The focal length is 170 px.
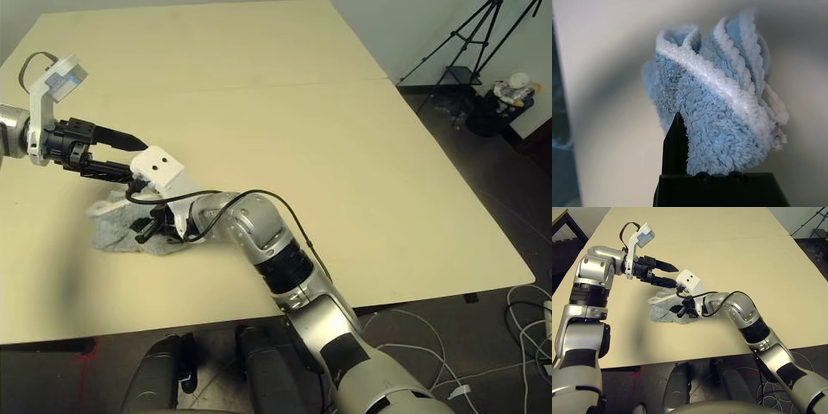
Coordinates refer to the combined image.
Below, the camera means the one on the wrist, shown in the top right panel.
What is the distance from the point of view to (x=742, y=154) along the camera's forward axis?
87 millimetres

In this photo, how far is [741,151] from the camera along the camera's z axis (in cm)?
8.8

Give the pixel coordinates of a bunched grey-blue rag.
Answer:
(713, 108)
